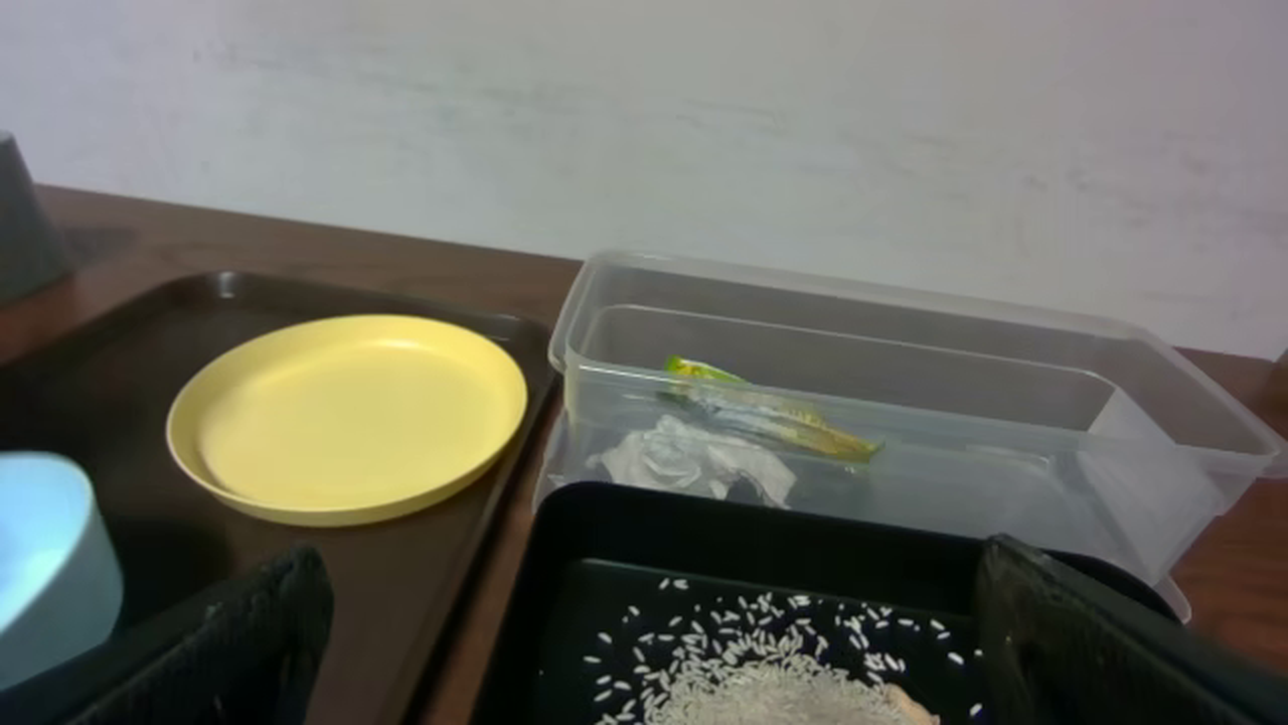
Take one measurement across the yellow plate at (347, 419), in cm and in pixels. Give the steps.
Actual size: about 18.0 cm
Opposite edges: (170, 420), (520, 420)
Apparent size = 520 - 170 = 350 px
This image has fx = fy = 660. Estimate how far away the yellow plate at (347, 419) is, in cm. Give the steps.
Depth = focal length * actual size / apparent size = 660 * 18.0 / 350 = 33.9 cm
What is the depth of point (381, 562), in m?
0.30
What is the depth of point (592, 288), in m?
0.35
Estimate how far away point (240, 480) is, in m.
0.33
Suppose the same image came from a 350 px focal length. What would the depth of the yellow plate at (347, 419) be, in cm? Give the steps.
Depth = focal length * actual size / apparent size = 350 * 18.0 / 350 = 18.0 cm
